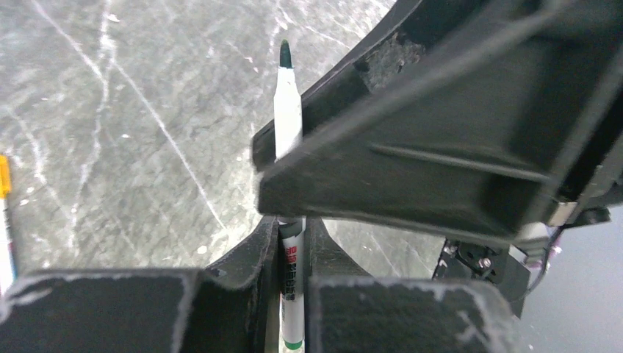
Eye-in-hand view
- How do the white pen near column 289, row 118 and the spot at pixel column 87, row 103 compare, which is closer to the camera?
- The white pen near column 289, row 118.
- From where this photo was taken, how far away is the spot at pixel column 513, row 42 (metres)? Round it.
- 0.07 m.
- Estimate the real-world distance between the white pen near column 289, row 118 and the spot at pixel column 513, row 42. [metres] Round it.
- 0.06 m.
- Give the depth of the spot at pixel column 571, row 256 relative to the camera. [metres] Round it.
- 0.44 m.
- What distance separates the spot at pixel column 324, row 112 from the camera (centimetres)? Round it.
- 11 cm.
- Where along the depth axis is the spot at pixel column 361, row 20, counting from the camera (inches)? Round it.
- 18 in.
